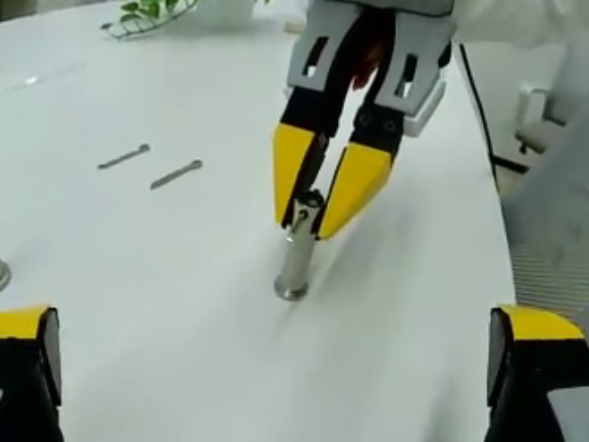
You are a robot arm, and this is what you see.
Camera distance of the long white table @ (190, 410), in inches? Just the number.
5.7
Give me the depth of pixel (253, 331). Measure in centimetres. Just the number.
18.6
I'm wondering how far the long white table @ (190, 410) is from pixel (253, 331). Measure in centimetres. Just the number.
5.4
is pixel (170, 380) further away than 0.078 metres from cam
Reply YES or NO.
YES
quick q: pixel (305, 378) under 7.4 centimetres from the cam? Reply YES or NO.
NO
